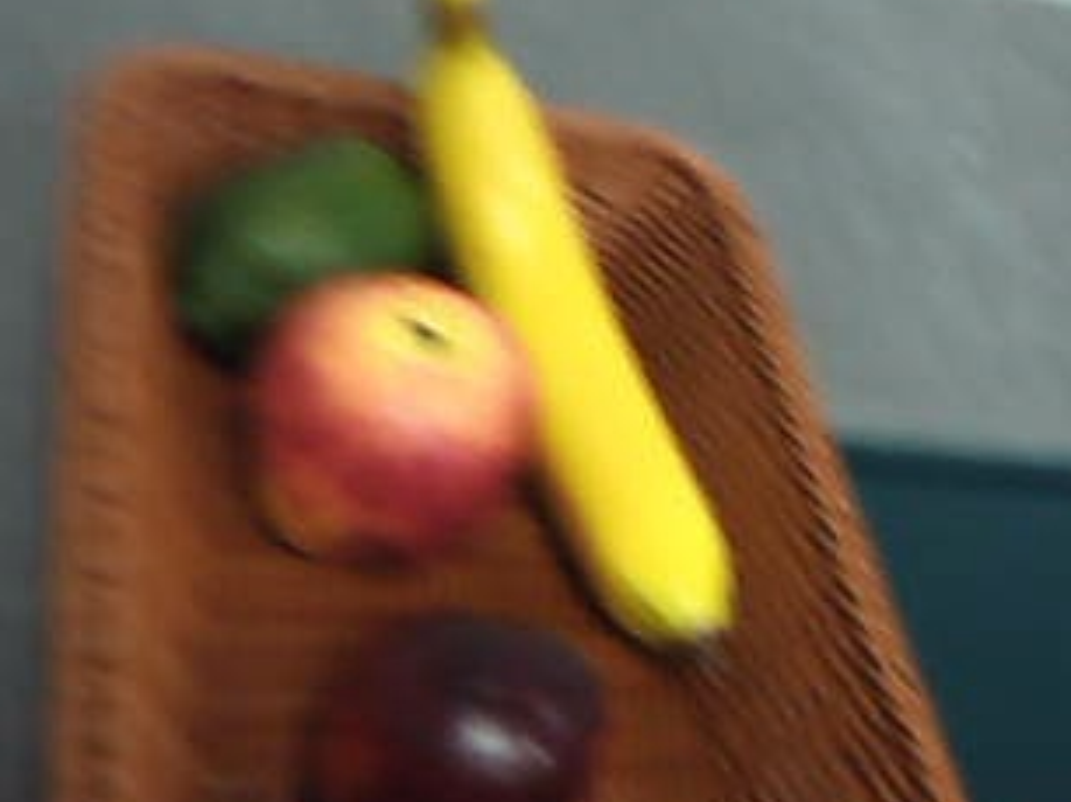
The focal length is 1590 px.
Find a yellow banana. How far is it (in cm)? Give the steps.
Location: (631, 502)
Edges: (431, 44), (690, 642)
Apparent size = sqrt((690 - 431)^2 + (642 - 44)^2) = 652 px
Physical size ≈ 17.9 cm
Distance from the camera = focal length * physical size / apparent size = 1590 * 17.9 / 652 = 43.7 cm
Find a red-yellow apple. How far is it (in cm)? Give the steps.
Location: (390, 376)
Edges: (392, 274), (392, 555)
Apparent size = 555 - 274 = 281 px
Physical size ≈ 6.9 cm
Distance from the camera = focal length * physical size / apparent size = 1590 * 6.9 / 281 = 39.0 cm
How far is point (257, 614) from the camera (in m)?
0.393
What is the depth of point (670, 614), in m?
0.401
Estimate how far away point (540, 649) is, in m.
0.342
